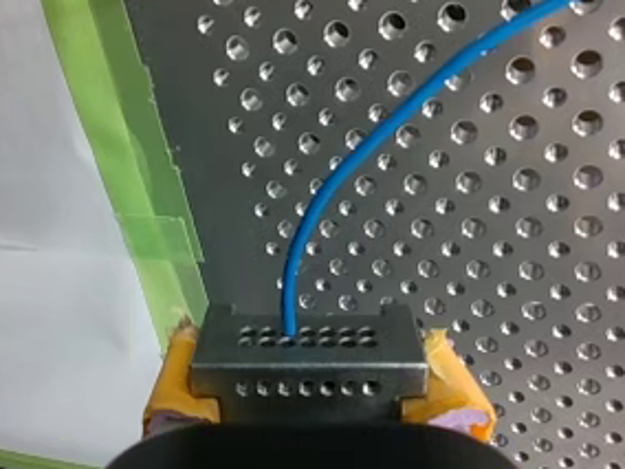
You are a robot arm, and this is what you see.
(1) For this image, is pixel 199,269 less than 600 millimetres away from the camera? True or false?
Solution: true
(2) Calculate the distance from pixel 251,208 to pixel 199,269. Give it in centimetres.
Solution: ~5.2 centimetres
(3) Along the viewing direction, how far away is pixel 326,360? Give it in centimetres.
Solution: ~11.2 centimetres
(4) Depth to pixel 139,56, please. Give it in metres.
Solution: ~0.269 metres
